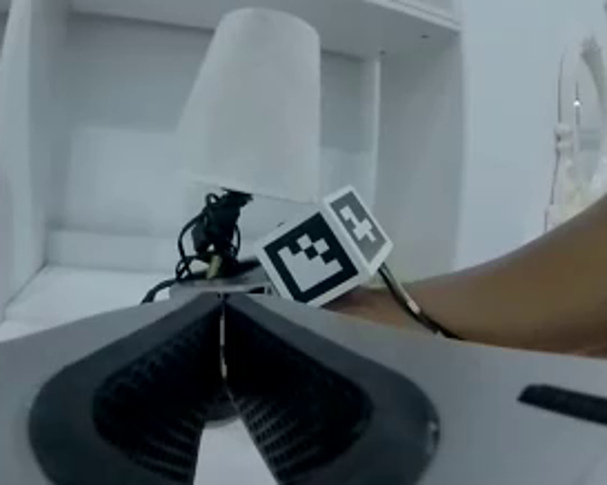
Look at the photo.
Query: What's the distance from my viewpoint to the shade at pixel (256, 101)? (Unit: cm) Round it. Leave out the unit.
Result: 24
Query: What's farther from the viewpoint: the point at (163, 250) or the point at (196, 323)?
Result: point at (163, 250)
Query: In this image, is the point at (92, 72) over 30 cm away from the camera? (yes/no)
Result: yes
